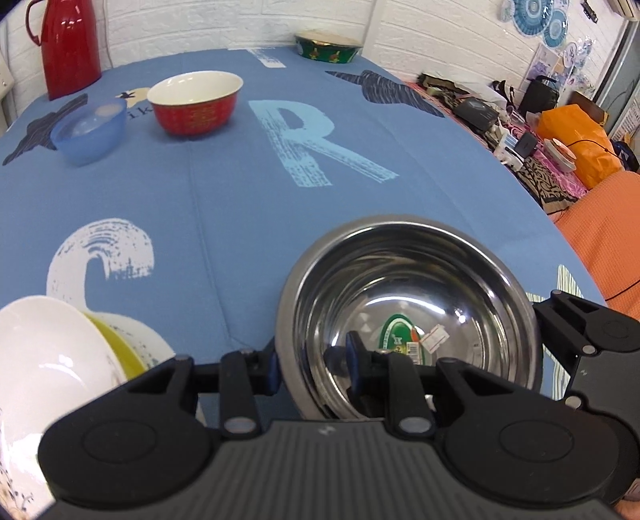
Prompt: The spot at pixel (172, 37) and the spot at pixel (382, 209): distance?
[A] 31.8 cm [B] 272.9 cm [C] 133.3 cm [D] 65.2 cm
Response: D

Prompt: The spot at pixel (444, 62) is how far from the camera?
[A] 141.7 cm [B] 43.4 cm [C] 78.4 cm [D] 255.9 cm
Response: C

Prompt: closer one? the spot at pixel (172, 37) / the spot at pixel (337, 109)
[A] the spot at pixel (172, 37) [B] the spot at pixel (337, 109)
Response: B

